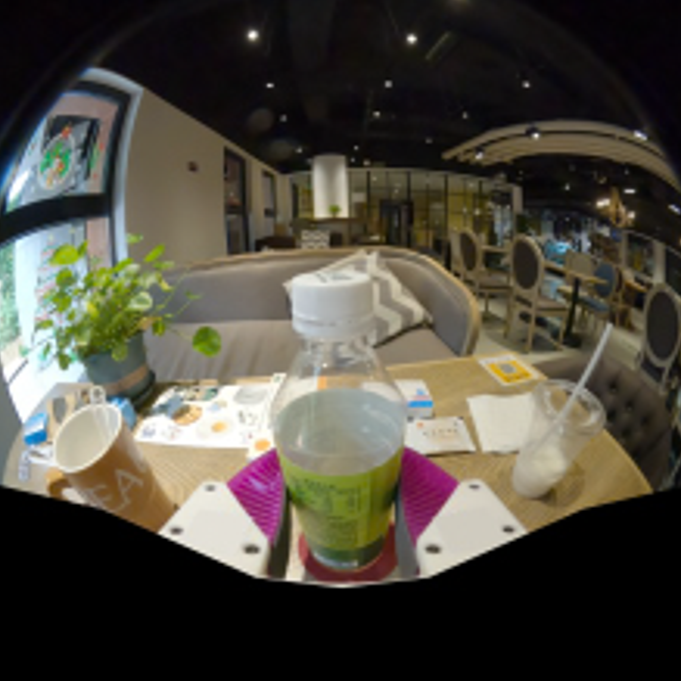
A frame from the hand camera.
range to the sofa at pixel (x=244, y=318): 4.3 feet.
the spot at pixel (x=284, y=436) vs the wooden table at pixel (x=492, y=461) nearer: The spot at pixel (x=284, y=436).
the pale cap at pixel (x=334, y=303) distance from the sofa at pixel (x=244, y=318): 4.4 feet.
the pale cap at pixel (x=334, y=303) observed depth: 0.3 feet.
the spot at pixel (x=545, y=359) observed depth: 6.1 feet.
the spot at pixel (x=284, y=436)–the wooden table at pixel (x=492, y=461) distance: 0.9 feet.
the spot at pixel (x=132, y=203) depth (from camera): 4.0 feet.
